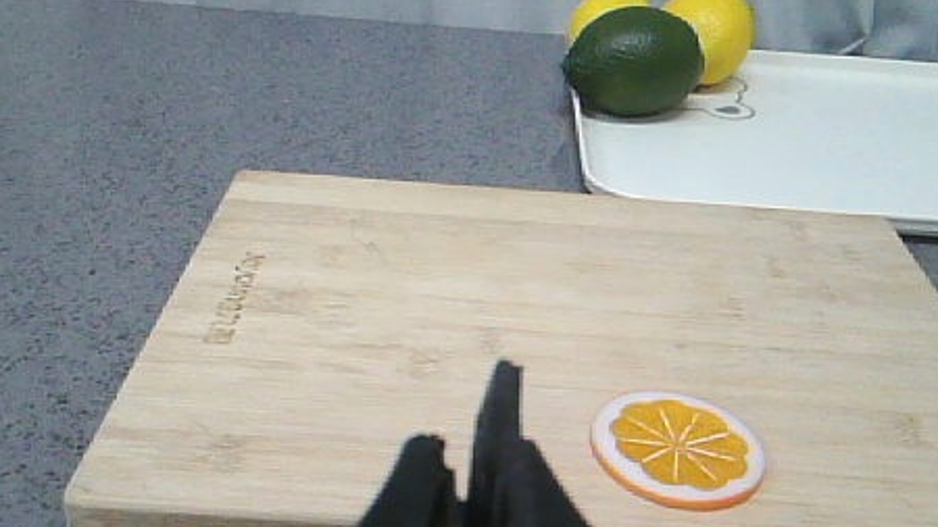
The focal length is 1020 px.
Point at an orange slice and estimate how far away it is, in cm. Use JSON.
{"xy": [680, 450], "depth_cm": 34.3}
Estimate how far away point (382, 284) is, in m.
0.428
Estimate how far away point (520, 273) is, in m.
0.442
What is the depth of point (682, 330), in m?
0.415
